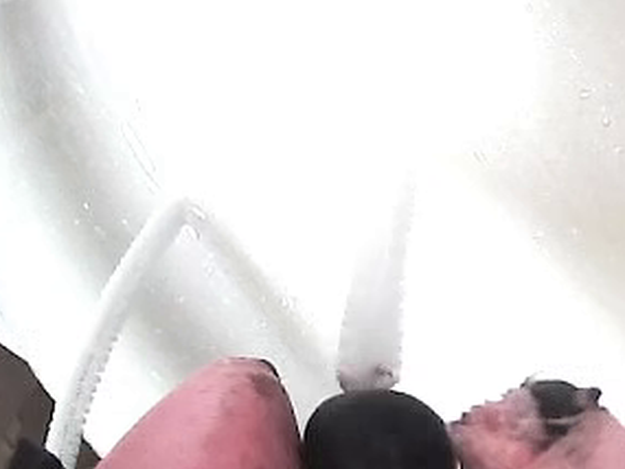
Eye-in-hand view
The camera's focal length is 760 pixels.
The camera is separated from point x=485, y=145 by 6.9in.
The 3D distance between point x=336, y=106 and point x=336, y=66 comes to 0.4in.
The distance separating point x=571, y=222 and point x=485, y=145 is roughly 1.1in.
The segment joining point x=356, y=88 and point x=573, y=165 has a length of 2.1in.
Point x=571, y=222 appears at a camera distance of 6.7in.
